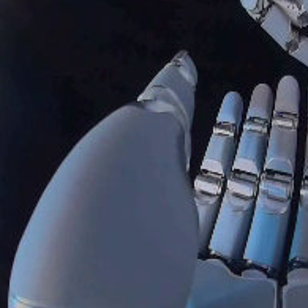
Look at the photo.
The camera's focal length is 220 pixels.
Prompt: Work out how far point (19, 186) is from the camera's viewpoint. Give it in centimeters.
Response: approx. 74.0cm

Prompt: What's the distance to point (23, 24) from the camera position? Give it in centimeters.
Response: approx. 84.6cm

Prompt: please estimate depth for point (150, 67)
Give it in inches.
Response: approx. 25.2in

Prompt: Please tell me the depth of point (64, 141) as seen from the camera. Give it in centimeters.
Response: approx. 70.1cm

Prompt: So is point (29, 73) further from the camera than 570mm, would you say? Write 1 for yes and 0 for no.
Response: 1

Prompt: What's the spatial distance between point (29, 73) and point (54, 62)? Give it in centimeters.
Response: approx. 14.0cm

